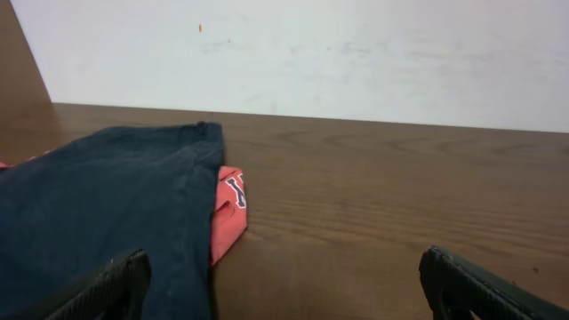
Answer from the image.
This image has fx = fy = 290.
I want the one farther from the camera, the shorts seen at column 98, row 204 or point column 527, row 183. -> Point column 527, row 183
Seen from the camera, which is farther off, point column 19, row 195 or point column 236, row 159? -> Point column 236, row 159
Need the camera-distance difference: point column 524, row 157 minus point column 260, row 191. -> 112 mm
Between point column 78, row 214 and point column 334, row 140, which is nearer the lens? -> Point column 78, row 214
